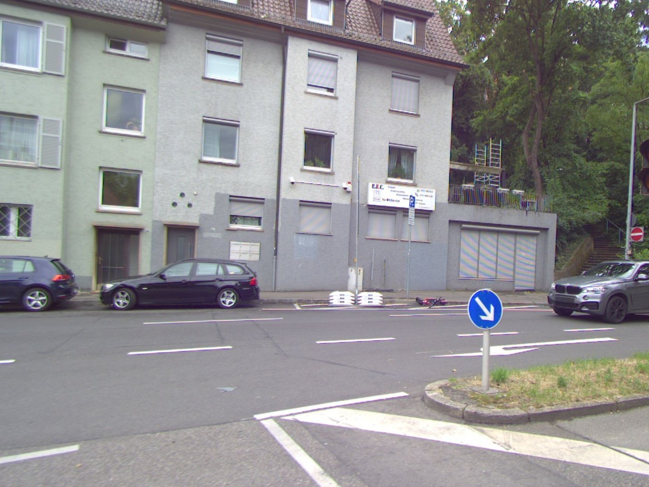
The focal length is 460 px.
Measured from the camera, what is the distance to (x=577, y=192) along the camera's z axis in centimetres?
2612

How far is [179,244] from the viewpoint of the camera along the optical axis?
17.8 m

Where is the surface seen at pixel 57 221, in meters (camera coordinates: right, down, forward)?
(-8.91, -0.68, 16.23)

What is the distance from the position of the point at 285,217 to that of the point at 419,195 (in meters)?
6.09

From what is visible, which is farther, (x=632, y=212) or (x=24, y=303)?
(x=632, y=212)

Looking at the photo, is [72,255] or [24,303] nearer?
[24,303]

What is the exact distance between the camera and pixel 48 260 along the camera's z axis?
13.4 meters

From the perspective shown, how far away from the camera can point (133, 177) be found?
1911cm

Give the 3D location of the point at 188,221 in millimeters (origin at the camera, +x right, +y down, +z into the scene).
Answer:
(-4957, -771, 17389)

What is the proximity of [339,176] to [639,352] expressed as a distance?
1359 cm

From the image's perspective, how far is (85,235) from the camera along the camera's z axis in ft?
55.1

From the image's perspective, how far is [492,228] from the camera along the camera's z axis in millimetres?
21253

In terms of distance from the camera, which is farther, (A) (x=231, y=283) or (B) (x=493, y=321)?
(A) (x=231, y=283)

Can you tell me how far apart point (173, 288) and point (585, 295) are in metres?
11.6

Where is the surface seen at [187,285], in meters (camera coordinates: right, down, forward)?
(-3.89, 1.17, 13.43)

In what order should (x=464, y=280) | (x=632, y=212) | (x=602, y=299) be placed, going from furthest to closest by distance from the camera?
(x=632, y=212), (x=464, y=280), (x=602, y=299)

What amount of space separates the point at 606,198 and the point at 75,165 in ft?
97.8

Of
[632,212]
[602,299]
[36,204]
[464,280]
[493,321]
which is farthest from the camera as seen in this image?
[632,212]

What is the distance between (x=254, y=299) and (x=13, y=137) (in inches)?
375

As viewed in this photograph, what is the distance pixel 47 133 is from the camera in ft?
52.8

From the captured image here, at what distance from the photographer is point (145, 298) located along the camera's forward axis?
43.3 feet

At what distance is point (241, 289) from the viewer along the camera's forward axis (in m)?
14.0

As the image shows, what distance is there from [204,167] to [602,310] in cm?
1477
